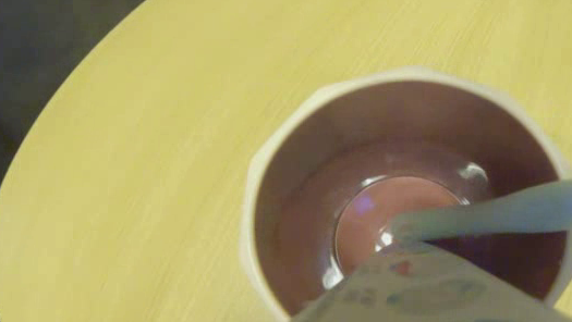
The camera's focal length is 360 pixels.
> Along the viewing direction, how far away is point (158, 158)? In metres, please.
About 0.251 meters.
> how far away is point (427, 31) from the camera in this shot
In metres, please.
Looks like 0.232 meters.
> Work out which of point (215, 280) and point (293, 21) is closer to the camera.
That would be point (215, 280).
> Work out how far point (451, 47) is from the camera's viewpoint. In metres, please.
Estimated at 0.220 meters.
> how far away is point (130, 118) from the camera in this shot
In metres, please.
The camera is 0.283 meters from point (130, 118).
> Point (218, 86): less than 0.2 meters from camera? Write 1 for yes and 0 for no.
0
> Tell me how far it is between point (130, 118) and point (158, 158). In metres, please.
roughly 0.065 meters
